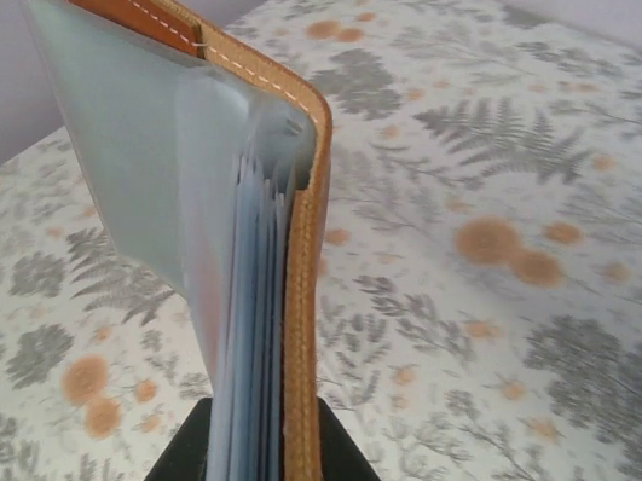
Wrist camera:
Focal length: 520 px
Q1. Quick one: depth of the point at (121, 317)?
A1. 435 millimeters

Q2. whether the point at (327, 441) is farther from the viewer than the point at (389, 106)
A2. no

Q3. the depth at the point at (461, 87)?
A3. 538 millimeters

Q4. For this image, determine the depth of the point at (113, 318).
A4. 435 millimeters

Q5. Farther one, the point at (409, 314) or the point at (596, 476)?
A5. the point at (409, 314)

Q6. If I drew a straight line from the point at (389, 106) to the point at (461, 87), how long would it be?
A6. 72 millimeters

